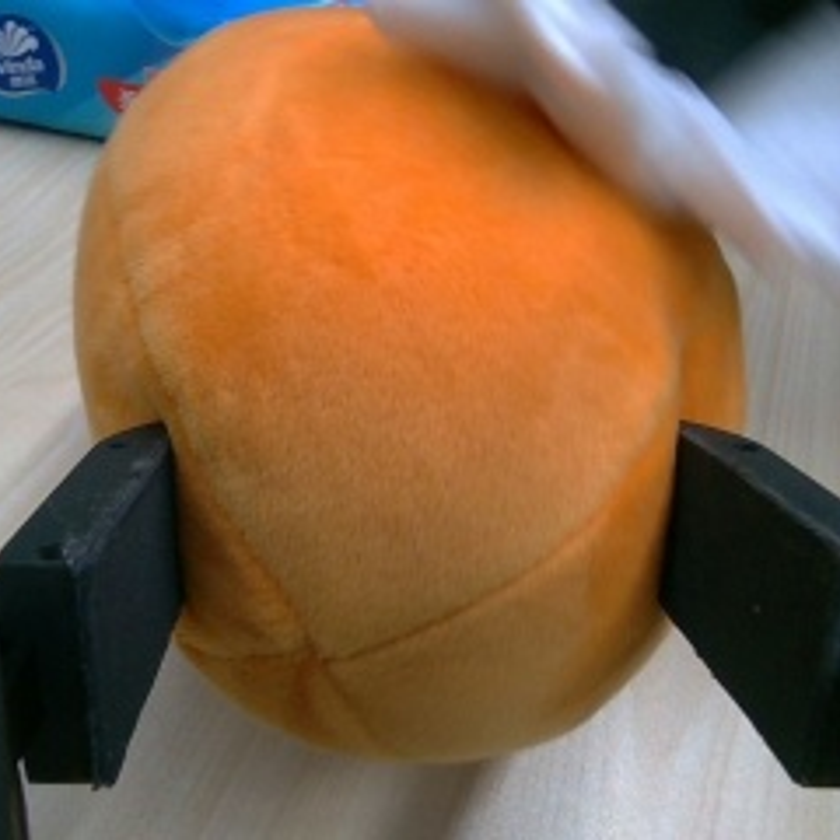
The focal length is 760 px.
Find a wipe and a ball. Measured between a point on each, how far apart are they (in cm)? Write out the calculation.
Wipe: pixel (666, 120), depth ≈ 9.7 cm
Ball: pixel (400, 390), depth ≈ 7.3 cm
Offset across the image ≈ 5.1 cm
Depth offset = 9.7 - 7.3 = 2.4 cm
Straight-line distance = √(offset across the image² + depth offset²) = √(5.1² + 2.4²) = 5.6 cm
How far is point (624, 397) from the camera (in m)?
0.083
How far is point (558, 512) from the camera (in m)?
0.075
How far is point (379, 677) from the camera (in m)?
0.079
